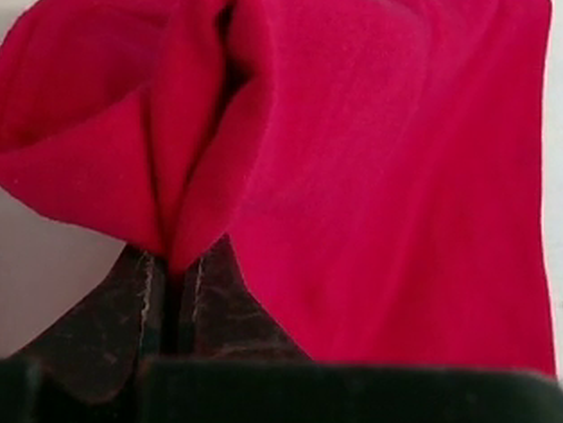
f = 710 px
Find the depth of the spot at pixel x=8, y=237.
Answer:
0.224 metres.
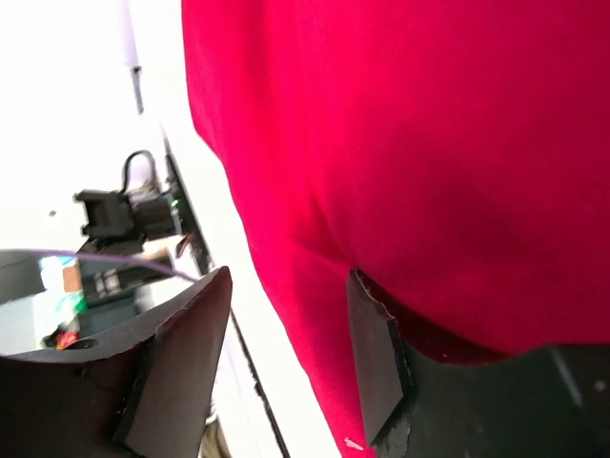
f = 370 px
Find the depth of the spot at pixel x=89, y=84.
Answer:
0.682 metres.
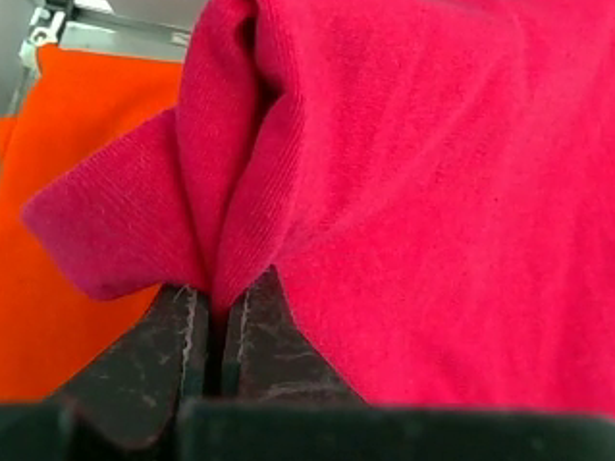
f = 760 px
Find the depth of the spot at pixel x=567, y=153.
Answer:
0.238 metres.
